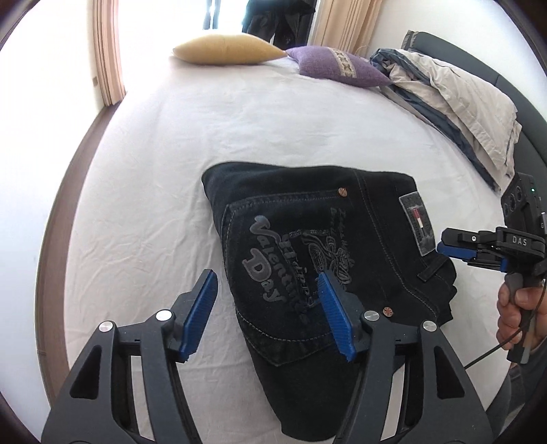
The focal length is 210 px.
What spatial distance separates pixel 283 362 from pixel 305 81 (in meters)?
0.685

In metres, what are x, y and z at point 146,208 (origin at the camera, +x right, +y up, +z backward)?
(-0.119, 0.012, -0.177)

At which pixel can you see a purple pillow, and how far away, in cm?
[342, 65], 64.6 cm

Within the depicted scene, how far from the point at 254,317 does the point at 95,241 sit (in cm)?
15.9

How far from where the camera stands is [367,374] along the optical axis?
4.4 centimetres

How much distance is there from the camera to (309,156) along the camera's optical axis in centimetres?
27.6

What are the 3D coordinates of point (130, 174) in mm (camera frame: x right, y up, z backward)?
(-158, 52, -196)

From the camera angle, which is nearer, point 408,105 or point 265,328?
point 265,328

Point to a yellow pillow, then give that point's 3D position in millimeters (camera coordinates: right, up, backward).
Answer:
(229, 51), at (-132, 550, -511)

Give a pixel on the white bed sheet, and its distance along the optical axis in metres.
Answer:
[154,171], 0.206 metres

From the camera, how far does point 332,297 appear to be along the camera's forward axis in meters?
0.089

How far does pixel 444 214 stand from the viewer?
287mm

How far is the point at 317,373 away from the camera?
0.108 meters

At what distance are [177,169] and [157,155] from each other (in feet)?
0.135

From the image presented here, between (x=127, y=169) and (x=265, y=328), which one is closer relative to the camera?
(x=265, y=328)

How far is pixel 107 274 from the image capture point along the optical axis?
13.2cm

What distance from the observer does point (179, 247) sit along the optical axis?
0.536 feet

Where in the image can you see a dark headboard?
(496, 73)

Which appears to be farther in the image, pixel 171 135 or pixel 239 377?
pixel 171 135

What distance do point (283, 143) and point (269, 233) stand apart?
177 millimetres

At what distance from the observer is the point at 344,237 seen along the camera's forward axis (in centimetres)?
17.6
